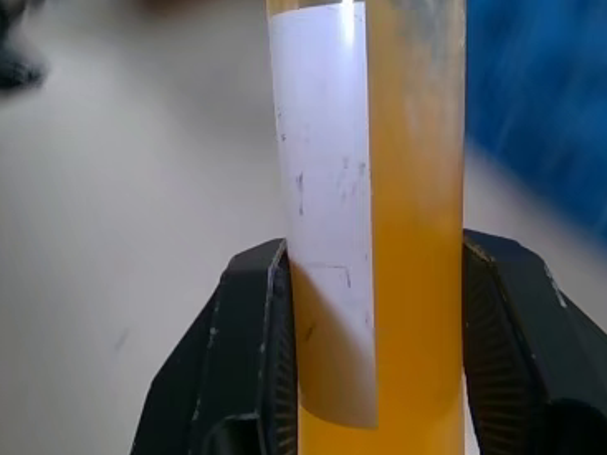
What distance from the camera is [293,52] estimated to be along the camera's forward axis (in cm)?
8.6

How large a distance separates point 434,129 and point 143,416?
0.164 ft

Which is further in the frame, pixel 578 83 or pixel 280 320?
pixel 578 83

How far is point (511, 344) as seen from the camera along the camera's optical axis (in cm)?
7.1

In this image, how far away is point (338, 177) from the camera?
0.085 metres

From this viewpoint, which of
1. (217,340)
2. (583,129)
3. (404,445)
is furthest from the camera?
(583,129)

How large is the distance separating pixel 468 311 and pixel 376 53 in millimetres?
38

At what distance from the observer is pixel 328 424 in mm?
95

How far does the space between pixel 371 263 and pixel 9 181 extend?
0.227m

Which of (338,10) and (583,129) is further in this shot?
(583,129)

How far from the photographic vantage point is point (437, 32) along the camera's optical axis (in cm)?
8.3

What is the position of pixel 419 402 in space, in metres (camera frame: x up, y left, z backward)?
(-0.025, -0.017, -0.092)

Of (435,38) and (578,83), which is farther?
(578,83)

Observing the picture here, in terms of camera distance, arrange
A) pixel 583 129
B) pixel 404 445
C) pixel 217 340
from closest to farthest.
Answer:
pixel 217 340 → pixel 404 445 → pixel 583 129

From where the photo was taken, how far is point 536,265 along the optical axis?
0.274ft

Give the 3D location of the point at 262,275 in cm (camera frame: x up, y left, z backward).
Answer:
(-0.6, 0.5, -8.6)

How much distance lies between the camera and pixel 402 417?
92 millimetres

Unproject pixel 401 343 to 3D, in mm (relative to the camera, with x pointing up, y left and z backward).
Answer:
(-16, -13, -89)

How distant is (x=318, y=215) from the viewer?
88 millimetres

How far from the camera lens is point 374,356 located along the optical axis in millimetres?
90

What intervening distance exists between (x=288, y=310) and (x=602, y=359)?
0.040 metres

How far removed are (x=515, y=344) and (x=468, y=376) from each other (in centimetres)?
2.3

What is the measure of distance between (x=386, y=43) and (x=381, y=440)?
5.5cm
